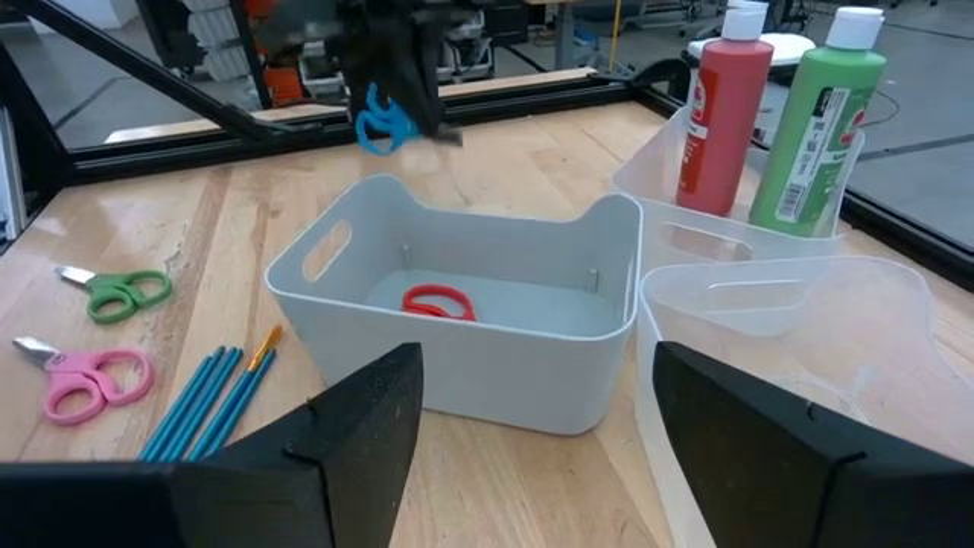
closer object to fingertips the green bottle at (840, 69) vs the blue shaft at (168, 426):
The blue shaft
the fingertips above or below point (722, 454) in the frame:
Above
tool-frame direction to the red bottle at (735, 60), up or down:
Up
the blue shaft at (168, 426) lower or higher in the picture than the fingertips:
Lower
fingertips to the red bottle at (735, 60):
34 centimeters
